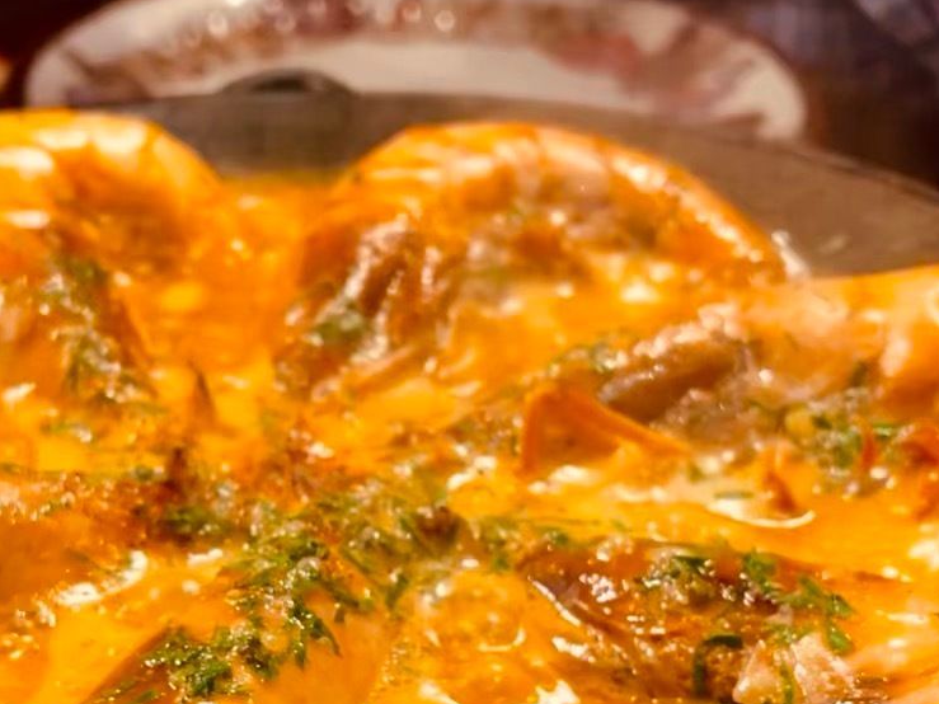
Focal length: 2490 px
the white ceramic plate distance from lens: 74.5 cm.
